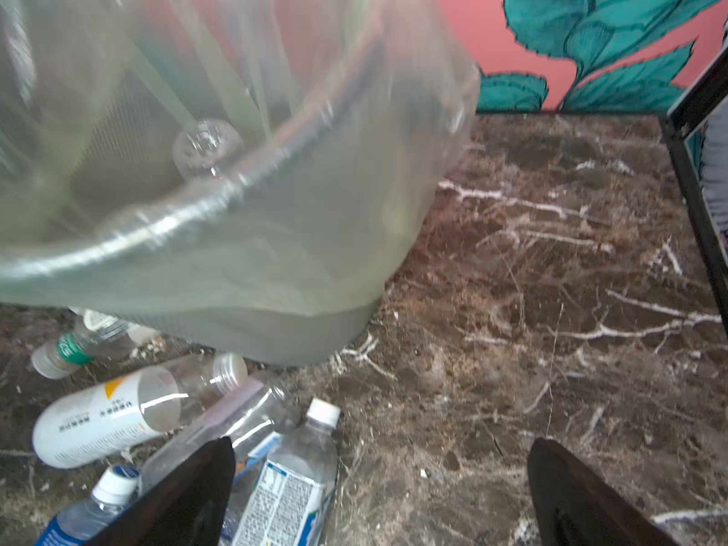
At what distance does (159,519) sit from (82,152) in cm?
28.3

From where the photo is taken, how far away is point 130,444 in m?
0.312

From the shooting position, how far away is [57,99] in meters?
0.230

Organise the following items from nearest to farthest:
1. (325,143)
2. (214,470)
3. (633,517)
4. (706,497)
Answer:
(633,517), (214,470), (325,143), (706,497)

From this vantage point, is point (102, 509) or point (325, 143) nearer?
point (325, 143)

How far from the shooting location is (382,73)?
0.396ft

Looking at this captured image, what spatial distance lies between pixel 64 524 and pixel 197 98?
37.0 centimetres

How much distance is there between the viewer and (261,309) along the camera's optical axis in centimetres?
16.0

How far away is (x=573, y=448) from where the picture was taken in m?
0.290

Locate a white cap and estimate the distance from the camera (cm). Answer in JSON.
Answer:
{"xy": [323, 414], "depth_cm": 29.4}

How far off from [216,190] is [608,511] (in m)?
0.127

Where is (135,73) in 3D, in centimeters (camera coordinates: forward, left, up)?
(25.9, 18.1, 14.9)

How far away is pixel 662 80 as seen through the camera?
436 millimetres

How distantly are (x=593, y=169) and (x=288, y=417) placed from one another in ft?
1.616

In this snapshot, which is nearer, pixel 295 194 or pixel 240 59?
pixel 295 194

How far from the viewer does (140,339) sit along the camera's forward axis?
38.2 centimetres

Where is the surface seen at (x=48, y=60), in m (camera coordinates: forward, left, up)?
(0.221, 0.210, 0.134)

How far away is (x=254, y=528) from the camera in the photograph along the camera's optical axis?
24.8 centimetres
